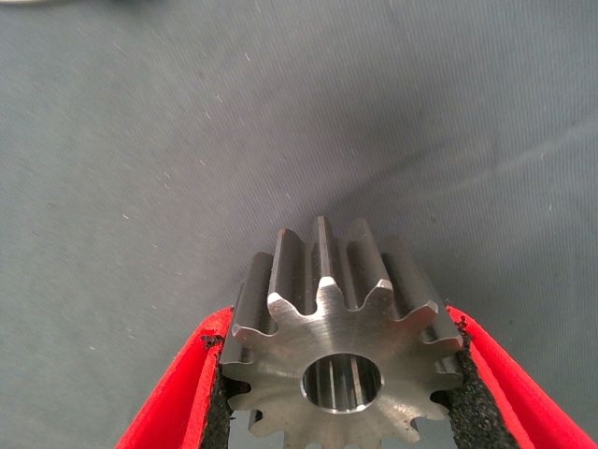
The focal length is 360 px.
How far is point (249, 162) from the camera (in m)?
0.13
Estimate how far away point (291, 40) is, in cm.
11.6
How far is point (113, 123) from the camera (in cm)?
12.7
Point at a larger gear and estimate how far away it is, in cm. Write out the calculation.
Position in the image: (343, 341)
Opposite edges: (231, 333), (458, 333)
Apparent size = 458 − 231 = 227 px
Actual size ≈ 4.5 cm
Depth = focal length × actual size / apparent size = 360 × 4.5 / 227 = 7.1 cm
